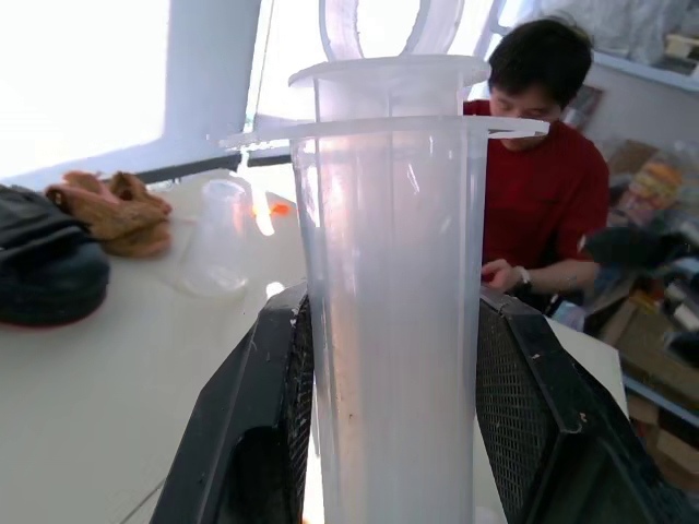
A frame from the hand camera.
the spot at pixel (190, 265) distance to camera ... 531mm
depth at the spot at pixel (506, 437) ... 74mm
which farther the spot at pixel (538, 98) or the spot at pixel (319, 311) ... The spot at pixel (538, 98)
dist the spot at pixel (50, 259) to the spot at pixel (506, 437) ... 494mm
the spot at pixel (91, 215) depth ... 513mm
